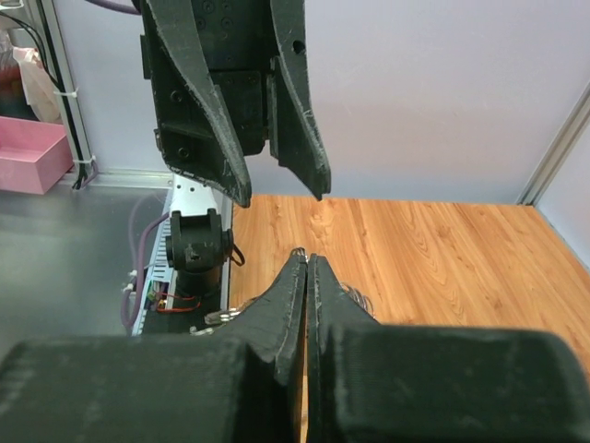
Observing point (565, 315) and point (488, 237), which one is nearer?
point (565, 315)

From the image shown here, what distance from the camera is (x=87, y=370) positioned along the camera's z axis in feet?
0.11

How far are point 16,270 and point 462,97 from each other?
33.42 inches

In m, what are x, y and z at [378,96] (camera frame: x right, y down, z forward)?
(0.164, -0.245, 0.769)

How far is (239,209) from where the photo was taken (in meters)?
0.79

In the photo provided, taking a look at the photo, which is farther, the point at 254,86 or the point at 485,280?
the point at 485,280

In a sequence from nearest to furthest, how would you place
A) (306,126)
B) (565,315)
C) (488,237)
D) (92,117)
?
(306,126)
(565,315)
(92,117)
(488,237)

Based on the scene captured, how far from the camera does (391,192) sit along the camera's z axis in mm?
925

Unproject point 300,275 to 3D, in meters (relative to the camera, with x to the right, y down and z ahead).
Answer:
(0.002, 0.017, 0.122)

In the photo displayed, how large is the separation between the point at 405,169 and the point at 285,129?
728mm

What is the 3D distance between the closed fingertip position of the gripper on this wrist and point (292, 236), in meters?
0.60

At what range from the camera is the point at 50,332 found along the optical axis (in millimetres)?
545

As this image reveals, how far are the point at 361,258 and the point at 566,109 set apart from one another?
558mm

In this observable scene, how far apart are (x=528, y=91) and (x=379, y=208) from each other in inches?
15.06

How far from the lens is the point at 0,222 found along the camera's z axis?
687 millimetres

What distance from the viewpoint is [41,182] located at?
29.00 inches

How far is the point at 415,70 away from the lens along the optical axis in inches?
29.20

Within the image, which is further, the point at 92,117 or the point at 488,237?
the point at 488,237

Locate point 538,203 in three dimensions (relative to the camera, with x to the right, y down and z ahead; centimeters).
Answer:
(59.7, -4.4, 94.4)

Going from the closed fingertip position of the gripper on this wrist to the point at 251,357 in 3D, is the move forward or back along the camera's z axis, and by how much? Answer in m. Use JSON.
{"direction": "back", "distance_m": 0.110}

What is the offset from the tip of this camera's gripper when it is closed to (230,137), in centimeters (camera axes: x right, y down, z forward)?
(-2.7, -5.3, 2.3)

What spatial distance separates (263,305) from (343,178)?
809mm

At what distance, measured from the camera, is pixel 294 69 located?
0.654 ft

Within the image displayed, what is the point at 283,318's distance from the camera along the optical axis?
8.8cm

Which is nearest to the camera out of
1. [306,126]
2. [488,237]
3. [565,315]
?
[306,126]

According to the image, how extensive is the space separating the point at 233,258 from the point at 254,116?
1.524 feet

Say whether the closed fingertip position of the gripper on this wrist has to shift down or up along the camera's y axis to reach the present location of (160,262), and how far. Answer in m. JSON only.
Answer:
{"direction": "down", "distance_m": 0.051}
